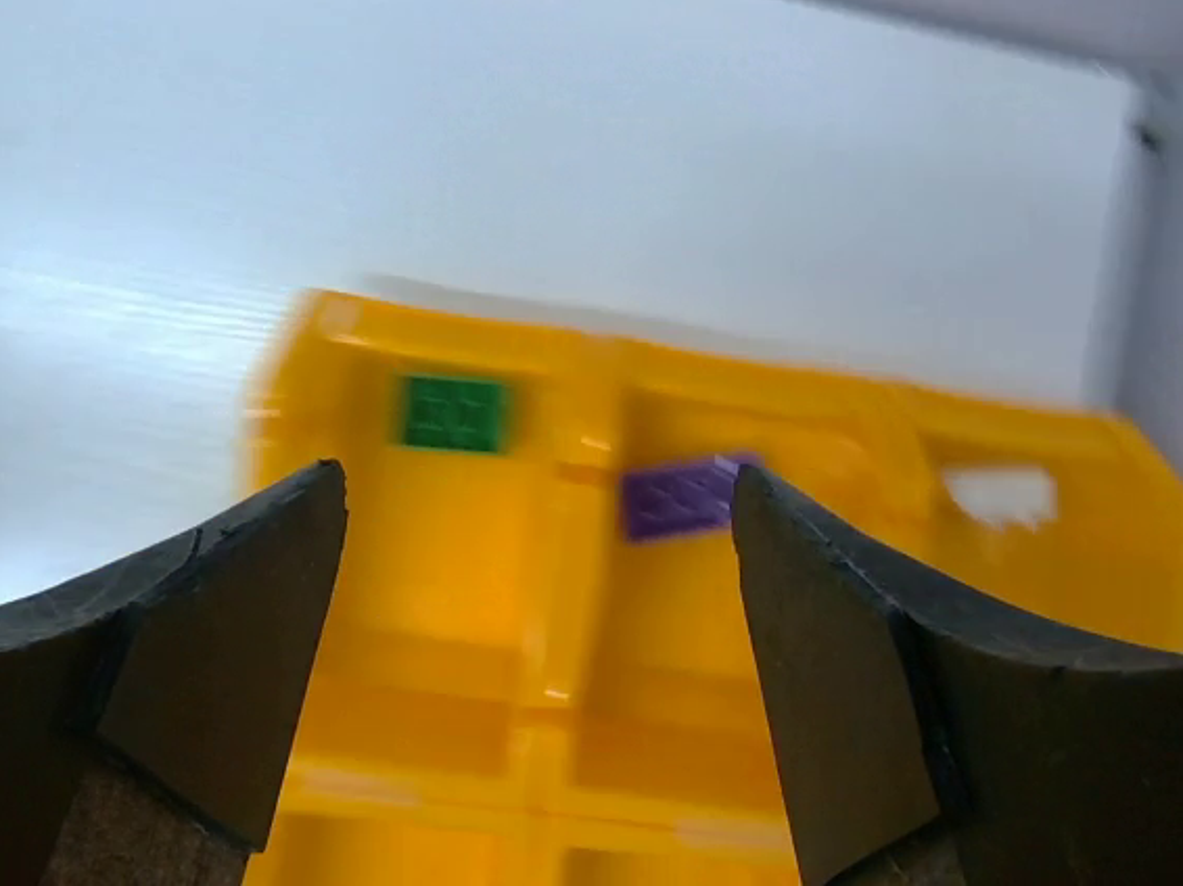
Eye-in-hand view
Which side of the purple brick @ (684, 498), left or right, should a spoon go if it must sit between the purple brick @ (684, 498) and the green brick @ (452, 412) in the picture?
left
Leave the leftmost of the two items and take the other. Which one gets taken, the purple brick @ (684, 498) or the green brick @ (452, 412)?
the purple brick
